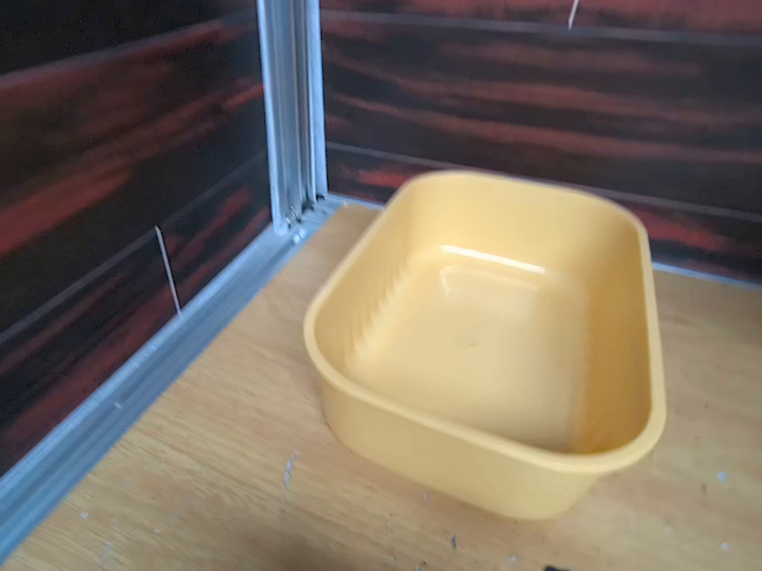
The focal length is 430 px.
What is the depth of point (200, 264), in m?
0.399
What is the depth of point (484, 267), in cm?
37.4
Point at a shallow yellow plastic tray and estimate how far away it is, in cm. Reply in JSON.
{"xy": [482, 331], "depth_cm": 31.8}
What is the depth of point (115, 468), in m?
0.243
